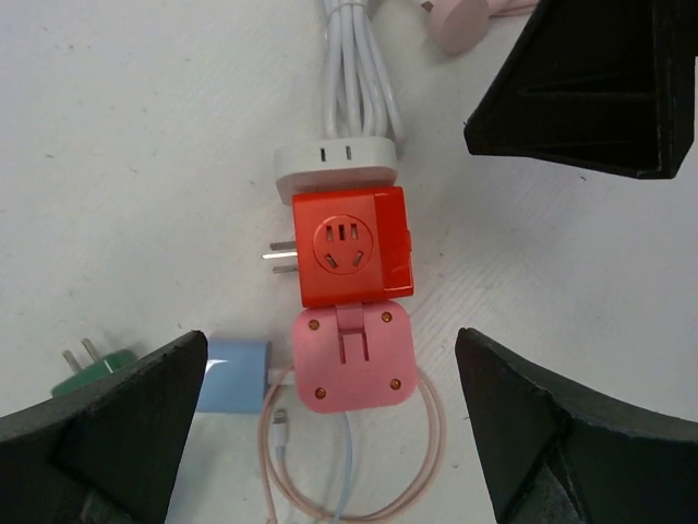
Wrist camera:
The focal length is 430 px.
If the light blue adapter were moved across to the opposite side of the gripper, which way would it go in the image, right or left?
Right
Hooking the light blue adapter and towing it leftward across the picture would take it which way, toward the centre or away from the centre?
Away from the centre
Which half of the frame is the worse place to drop a tool that must not touch the green plug at pixel (93,369), right or left?
Left
With pixel rows counted downward from the top edge, which has the larger row number, the white plug at pixel (334,166) or the light blue adapter?
The light blue adapter
Switching this landscape shot to portrait by rotating it 90 degrees to the right, is the green plug at pixel (93,369) below or above the white plug at pixel (334,166)?
Above
